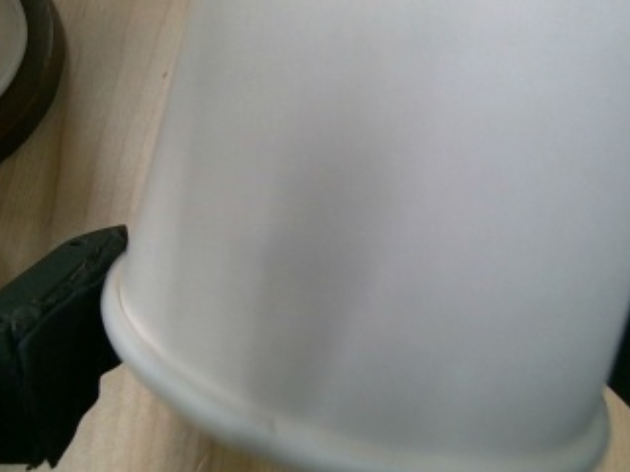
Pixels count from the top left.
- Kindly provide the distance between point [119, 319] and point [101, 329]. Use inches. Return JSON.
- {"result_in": 0.3}
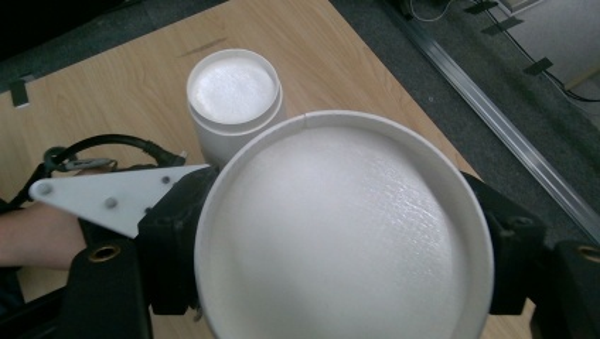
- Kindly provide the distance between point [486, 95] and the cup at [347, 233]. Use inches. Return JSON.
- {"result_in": 57.8}
